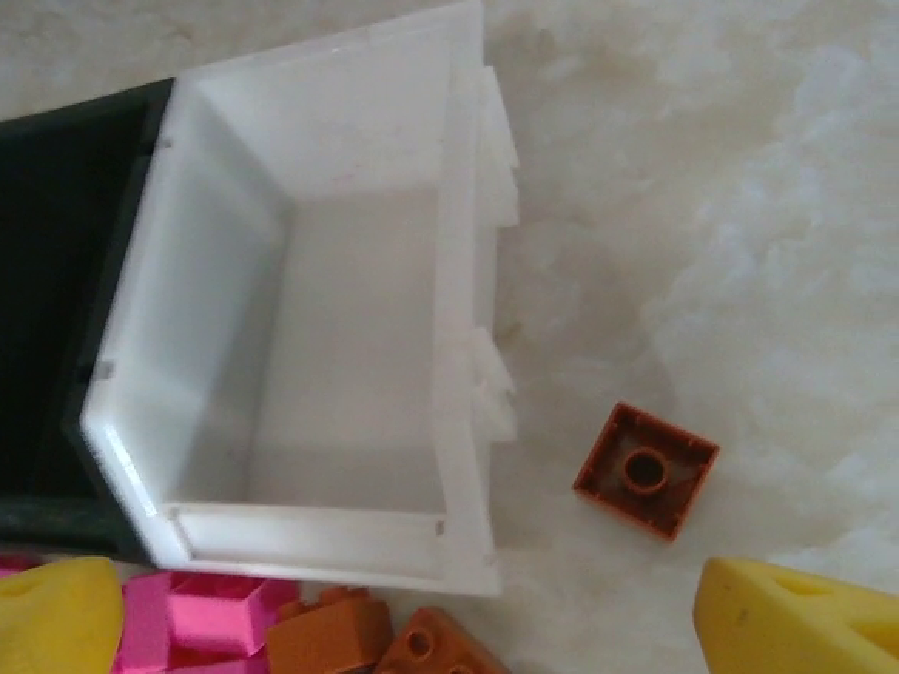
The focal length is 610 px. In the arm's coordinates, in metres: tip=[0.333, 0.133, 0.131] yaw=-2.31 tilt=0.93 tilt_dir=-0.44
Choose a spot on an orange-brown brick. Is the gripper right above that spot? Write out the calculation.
Orange-brown brick: at (335, 637)
Spot straight below the gripper: (540, 610)
Error right in the picture ≈ -0.057 m
Error up in the picture ≈ -0.007 m
Picture right, in the arm's axes = (cos(yaw), sin(yaw)) = (cos(-2.31), sin(-2.31)) = (-0.674, -0.739)
Picture up, in the arm's axes = (-sin(yaw), cos(yaw)) = (0.739, -0.674)
Move = error right × picture right + error up × picture up = -0.057 × (-0.674, -0.739) + (-0.007) × (0.739, -0.674) = (0.033, 0.047) m
New position = tip + move = (0.333, 0.133) + (0.033, 0.047) = (0.366, 0.180) m
Distance to move = √(0.033² + 0.047²) = 0.057 m
Lined up (within 0.02 m)? 0.057 ≥ 0.02, so no
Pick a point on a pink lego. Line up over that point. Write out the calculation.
Pink lego: at (222, 614)
Spot straight below the gripper: (540, 610)
Error right in the picture ≈ -0.096 m
Error up in the picture ≈ -0.001 m
Picture right, in the arm's axes = (cos(yaw), sin(yaw)) = (cos(-2.31), sin(-2.31)) = (-0.674, -0.739)
Picture up, in the arm's axes = (-sin(yaw), cos(yaw)) = (0.739, -0.674)
Move = error right × picture right + error up × picture up = -0.096 × (-0.674, -0.739) + (-0.001) × (0.739, -0.674) = (0.064, 0.072) m
New position = tip + move = (0.333, 0.133) + (0.064, 0.072) = (0.397, 0.205) m
Distance to move = √(0.064² + 0.072²) = 0.096 m
Already lined up (within 0.02 m)? 0.096 ≥ 0.02, so no
